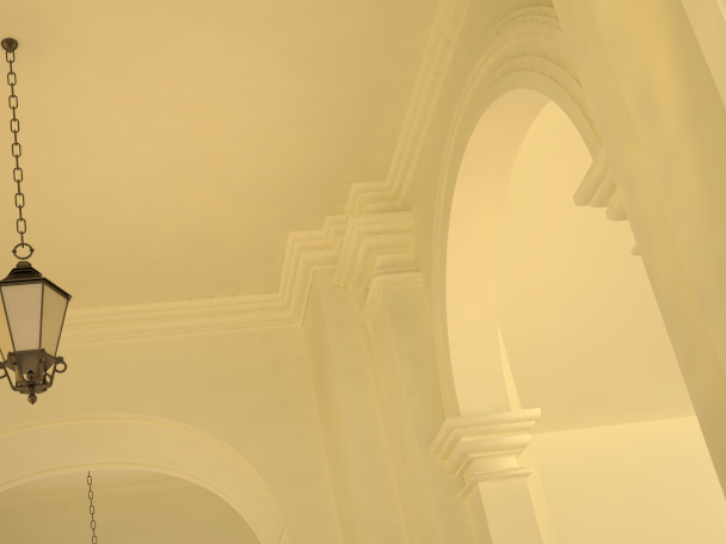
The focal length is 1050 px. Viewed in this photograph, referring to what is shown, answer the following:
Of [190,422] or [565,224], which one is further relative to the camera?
[565,224]

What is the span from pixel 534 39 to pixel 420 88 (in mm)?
2019

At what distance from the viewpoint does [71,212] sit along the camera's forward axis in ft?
27.4

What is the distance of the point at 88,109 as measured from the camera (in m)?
7.40

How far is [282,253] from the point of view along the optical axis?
945 centimetres

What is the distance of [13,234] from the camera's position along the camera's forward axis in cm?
842

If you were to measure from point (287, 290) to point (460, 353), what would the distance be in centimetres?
273

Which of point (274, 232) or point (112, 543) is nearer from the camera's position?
point (274, 232)

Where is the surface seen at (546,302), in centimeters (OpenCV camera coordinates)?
(197, 35, 1150)

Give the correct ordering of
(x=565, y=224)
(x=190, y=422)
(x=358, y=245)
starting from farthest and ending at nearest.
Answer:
(x=565, y=224) > (x=190, y=422) > (x=358, y=245)

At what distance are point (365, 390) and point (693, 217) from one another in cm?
557

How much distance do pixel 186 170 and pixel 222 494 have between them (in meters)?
3.74

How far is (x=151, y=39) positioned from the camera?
6.99m

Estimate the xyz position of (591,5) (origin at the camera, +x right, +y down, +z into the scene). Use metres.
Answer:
(0.80, -0.93, 3.93)

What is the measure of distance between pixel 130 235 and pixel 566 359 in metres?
6.22

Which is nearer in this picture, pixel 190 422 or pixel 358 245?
pixel 358 245

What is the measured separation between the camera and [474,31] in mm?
6943

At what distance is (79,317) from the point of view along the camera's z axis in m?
9.57

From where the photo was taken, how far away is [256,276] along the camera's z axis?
382 inches

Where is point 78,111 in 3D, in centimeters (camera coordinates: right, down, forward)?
(-199, -111, 740)

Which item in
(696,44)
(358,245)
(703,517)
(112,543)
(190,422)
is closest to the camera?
(696,44)

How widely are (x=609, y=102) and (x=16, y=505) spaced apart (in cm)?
1083

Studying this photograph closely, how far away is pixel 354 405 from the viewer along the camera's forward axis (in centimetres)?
861
